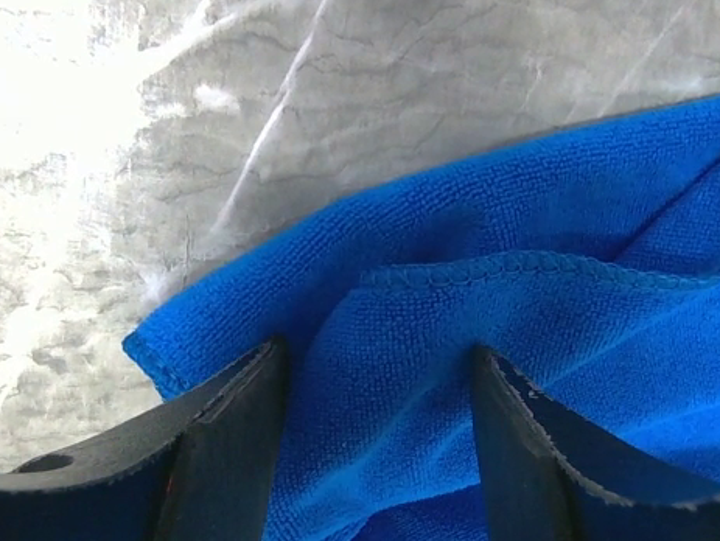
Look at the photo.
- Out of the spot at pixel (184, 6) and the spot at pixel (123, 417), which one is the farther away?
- My answer is the spot at pixel (123, 417).
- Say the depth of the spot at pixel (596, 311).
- I'd estimate 13.7 centimetres.
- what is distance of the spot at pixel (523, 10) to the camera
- The spot at pixel (523, 10) sits about 12.8 centimetres away.
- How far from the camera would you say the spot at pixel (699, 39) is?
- Its depth is about 13.7 centimetres.
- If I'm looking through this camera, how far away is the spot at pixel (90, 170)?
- The spot at pixel (90, 170) sits about 13.3 centimetres away.
